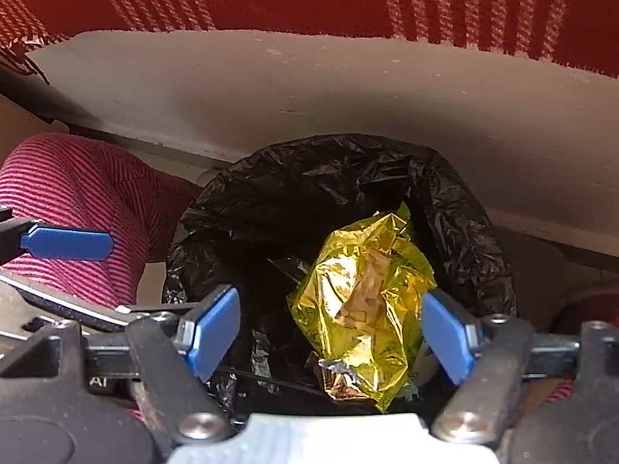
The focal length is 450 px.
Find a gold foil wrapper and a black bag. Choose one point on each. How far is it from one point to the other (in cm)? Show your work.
Gold foil wrapper: pixel (355, 304), depth ≈ 35.6 cm
Black bag: pixel (277, 203), depth ≈ 40.7 cm
Difference across the image ≈ 10.5 cm
Depth difference = 40.7 - 35.6 = 5.1 cm
Straight-line distance = √(difference across the image² + depth difference²) = √(10.5² + 5.1²) = 11.7 cm
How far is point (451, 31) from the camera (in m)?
0.210
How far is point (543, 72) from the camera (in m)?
0.276
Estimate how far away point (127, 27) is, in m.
0.305
